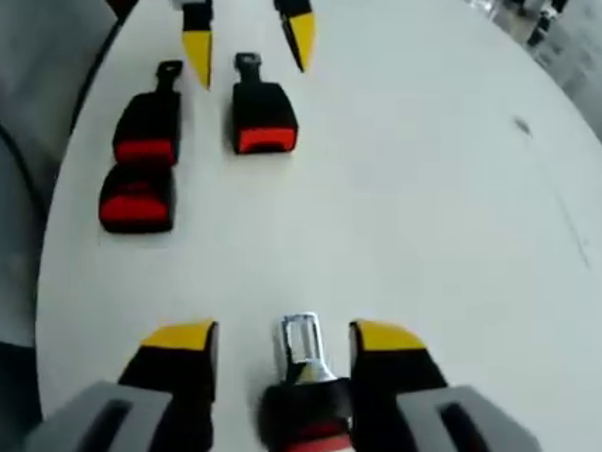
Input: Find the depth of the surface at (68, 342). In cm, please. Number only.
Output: 13.7
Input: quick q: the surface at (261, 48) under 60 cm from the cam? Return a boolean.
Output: true
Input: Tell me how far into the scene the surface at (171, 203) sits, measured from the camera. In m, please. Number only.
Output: 0.177
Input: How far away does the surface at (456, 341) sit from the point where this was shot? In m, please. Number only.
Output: 0.194
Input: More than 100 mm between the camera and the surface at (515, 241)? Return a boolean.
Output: true
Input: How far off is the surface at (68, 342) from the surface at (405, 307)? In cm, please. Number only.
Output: 22.8
